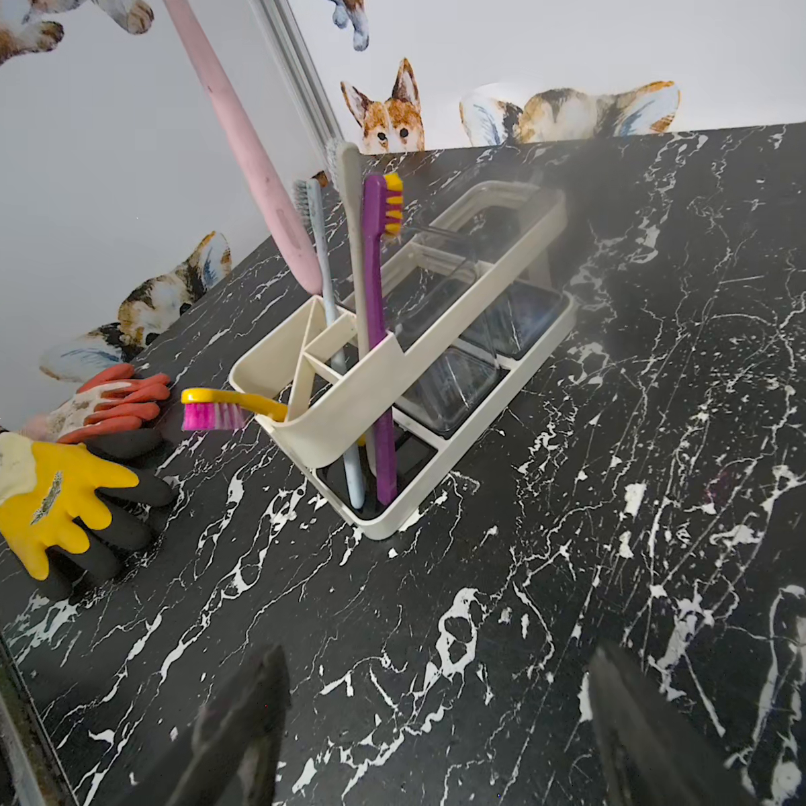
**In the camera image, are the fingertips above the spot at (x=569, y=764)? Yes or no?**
yes

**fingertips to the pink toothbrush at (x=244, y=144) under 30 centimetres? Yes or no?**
yes

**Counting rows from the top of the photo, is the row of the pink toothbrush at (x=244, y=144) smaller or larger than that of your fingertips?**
smaller

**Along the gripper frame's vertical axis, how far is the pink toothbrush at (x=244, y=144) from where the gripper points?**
up: 9.5 centimetres

